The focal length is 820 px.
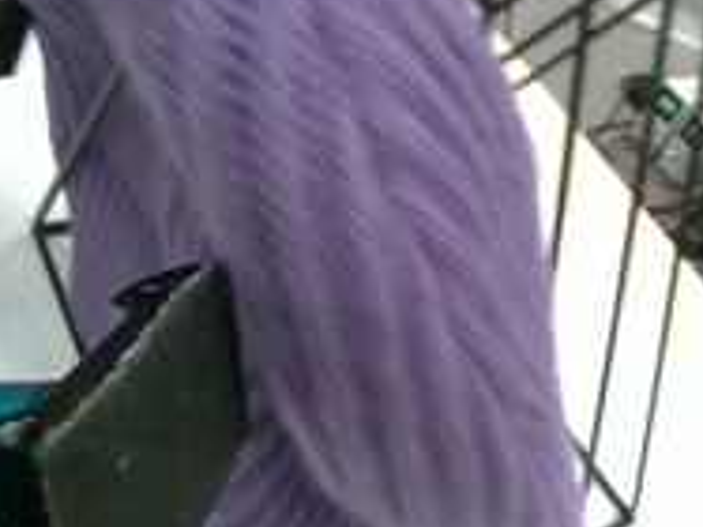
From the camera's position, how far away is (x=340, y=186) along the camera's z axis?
0.367 ft

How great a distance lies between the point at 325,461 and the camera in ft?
0.39

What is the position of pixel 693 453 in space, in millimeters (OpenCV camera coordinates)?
(145, 81, 328)

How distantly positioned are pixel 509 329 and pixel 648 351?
276 mm

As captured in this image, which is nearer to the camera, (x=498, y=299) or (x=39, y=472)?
(x=39, y=472)

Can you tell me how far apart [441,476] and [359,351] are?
22 mm

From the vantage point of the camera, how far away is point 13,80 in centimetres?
37.4

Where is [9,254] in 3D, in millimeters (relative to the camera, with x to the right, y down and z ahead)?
(-119, -3, 312)

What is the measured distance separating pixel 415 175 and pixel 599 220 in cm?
34.4

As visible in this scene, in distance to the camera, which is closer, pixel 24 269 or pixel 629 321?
pixel 24 269

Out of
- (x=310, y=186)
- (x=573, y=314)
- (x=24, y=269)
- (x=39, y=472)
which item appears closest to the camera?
(x=39, y=472)

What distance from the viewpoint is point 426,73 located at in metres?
0.12

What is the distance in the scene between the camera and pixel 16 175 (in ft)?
1.11

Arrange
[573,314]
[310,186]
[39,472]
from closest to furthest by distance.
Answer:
[39,472] < [310,186] < [573,314]

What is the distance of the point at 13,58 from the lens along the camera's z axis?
0.22m

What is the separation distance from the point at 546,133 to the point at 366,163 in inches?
15.66

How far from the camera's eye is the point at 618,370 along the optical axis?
350mm

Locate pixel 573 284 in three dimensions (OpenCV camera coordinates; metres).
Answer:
(0.107, 0.010, 0.382)

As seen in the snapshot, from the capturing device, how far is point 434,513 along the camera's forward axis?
4.67 inches

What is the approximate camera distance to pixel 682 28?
221.6 centimetres
